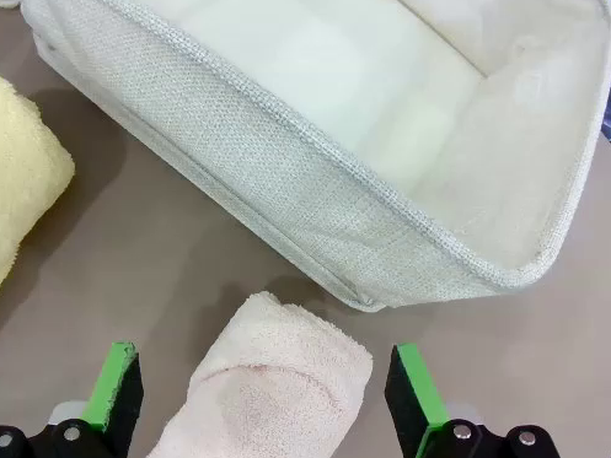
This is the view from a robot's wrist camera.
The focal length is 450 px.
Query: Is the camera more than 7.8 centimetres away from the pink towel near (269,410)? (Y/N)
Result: Y
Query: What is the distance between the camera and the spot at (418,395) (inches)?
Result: ~4.3 inches
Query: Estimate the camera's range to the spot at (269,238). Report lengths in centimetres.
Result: ~24.3 centimetres
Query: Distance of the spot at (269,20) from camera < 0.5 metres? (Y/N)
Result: Y
